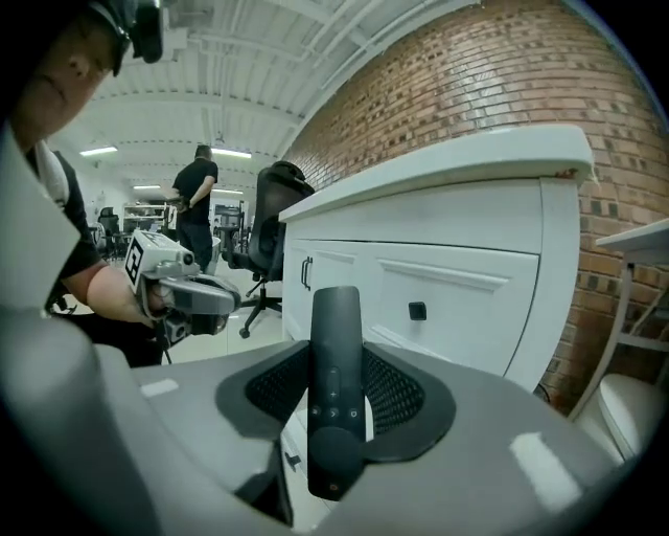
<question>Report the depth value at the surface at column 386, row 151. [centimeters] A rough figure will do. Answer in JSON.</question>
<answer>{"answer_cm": 80}</answer>
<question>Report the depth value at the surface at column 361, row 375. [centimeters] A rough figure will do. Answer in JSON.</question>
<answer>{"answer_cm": 9}</answer>
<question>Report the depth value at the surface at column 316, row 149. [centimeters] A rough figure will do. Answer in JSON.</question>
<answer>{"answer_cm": 157}</answer>
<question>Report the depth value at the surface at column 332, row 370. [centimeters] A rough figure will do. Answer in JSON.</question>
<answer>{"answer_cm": 9}</answer>
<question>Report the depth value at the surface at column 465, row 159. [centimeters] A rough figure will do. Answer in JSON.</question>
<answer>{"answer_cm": 14}</answer>
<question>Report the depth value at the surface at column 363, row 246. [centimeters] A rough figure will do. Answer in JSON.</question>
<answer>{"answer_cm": 35}</answer>
